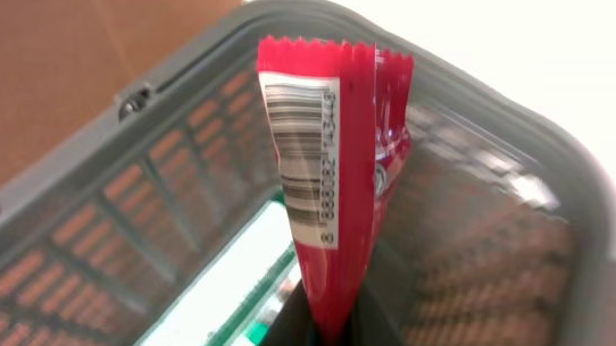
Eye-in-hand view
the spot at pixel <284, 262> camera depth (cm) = 42
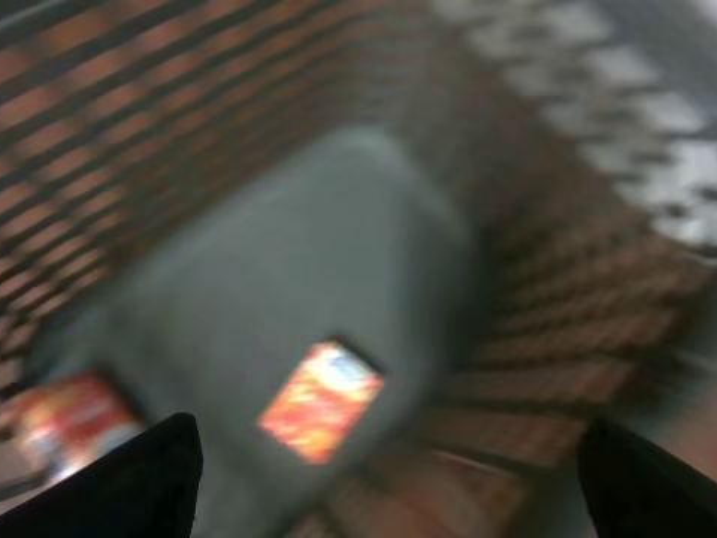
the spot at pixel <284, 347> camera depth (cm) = 38
